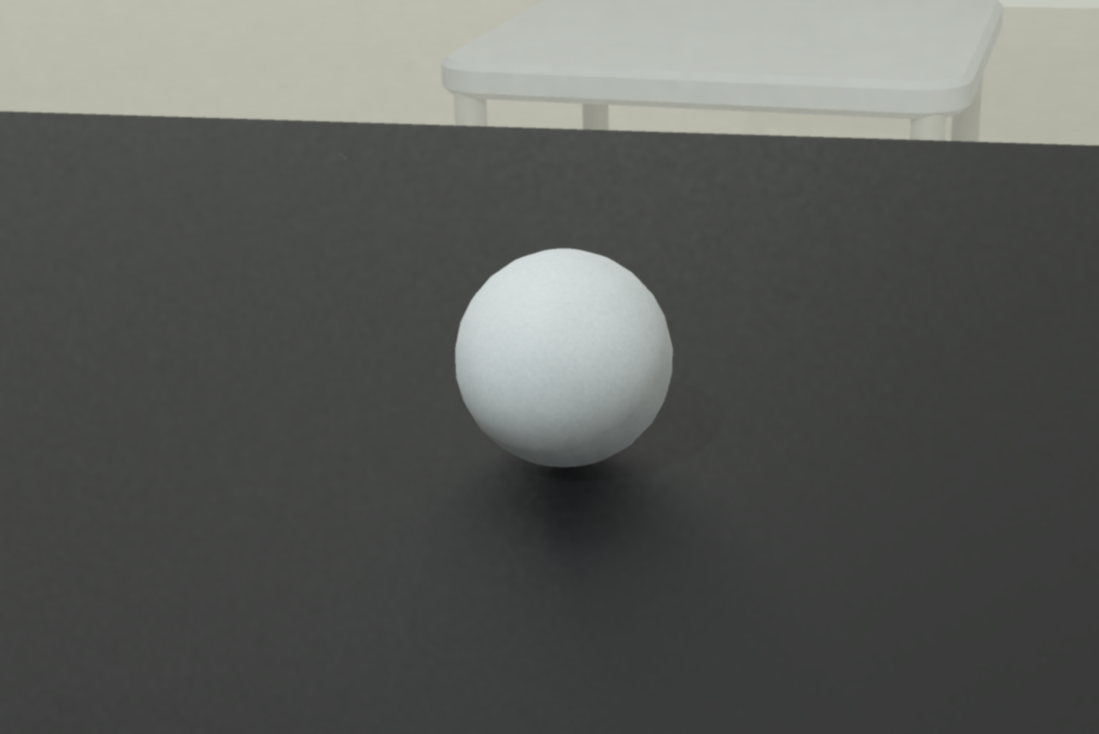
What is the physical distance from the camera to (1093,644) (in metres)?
0.288

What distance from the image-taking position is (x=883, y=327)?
1.406ft

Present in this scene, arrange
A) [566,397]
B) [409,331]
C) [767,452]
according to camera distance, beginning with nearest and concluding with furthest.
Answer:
[566,397] < [767,452] < [409,331]

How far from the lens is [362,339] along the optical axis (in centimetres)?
43.0

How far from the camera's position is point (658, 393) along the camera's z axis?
13.56 inches

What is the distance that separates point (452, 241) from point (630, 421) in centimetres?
17.2

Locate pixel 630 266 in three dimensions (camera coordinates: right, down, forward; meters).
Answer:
(0.022, -0.027, 0.477)

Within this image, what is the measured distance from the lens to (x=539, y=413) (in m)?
0.336

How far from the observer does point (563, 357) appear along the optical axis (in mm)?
332

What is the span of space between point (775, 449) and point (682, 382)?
41 mm

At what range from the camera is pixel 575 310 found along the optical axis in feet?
1.097

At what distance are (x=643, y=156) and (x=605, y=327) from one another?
25.9 cm

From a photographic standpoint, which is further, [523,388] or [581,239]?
[581,239]

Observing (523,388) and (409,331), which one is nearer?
(523,388)

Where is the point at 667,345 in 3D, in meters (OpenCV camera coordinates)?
(0.023, -0.004, 0.347)

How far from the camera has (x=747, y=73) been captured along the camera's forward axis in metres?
1.420

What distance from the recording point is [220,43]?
4055mm

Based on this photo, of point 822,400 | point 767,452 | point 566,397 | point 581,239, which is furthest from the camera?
point 581,239

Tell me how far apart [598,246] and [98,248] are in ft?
0.460

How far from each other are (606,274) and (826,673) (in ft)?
0.311

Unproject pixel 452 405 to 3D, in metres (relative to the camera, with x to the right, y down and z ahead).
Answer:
(-0.021, 0.008, 0.389)
